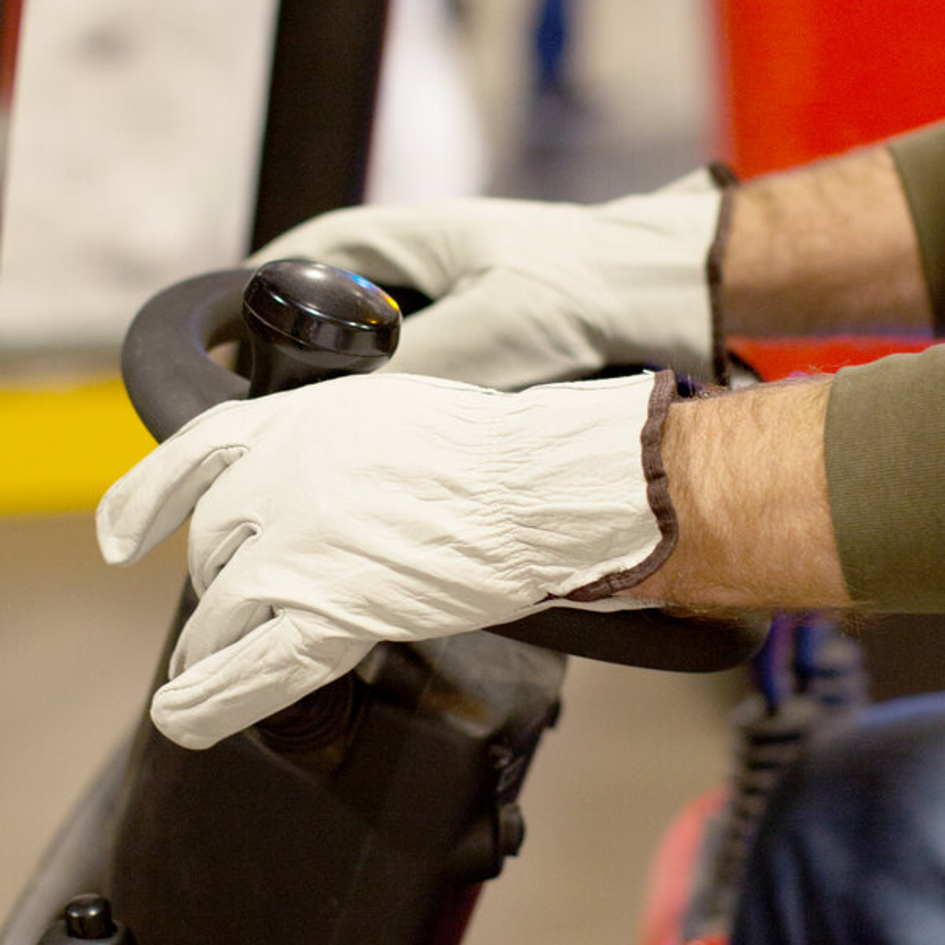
So how far away from us is the glove cuff at (x=652, y=498) in this picture, in inches?

26 inches.

Depth estimate for point (x=810, y=432), please. Give it in inches.

27 inches.

depth of point (x=896, y=381)
Give it in inches.

27 inches.

10 inches — is point (x=556, y=605) closer than that to the camera?

No.

What distance is point (x=575, y=583) from the camera at, in inches?

27 inches.

how far apart point (x=810, y=432) and point (x=556, y=605)
Give it in inches.

4 inches.

